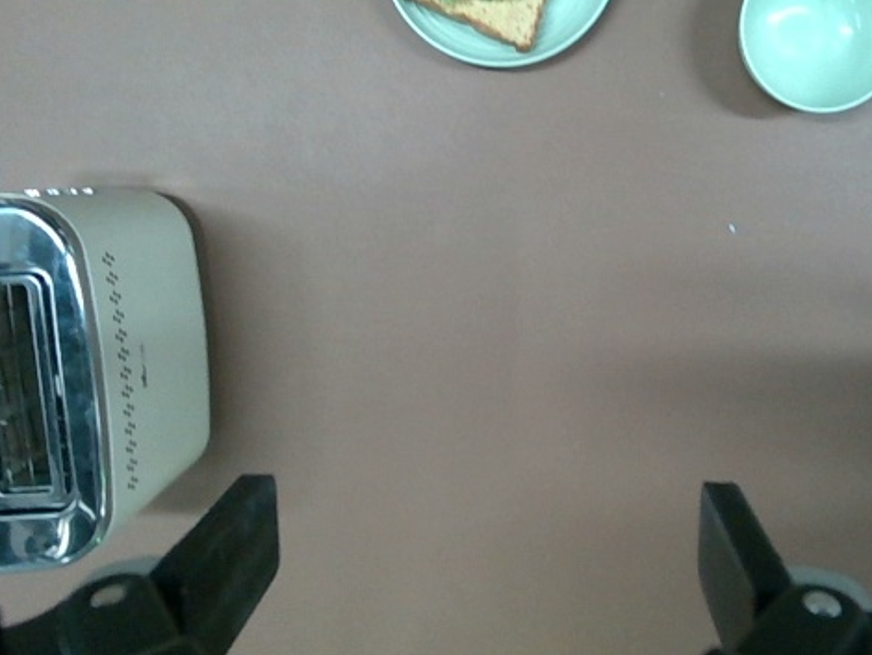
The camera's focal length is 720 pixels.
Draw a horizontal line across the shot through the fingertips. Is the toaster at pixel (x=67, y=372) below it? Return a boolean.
False
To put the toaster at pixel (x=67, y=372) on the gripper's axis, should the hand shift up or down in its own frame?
down
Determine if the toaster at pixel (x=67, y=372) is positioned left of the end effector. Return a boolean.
True
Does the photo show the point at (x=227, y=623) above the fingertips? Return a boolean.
False
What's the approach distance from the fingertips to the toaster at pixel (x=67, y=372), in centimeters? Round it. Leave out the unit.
29
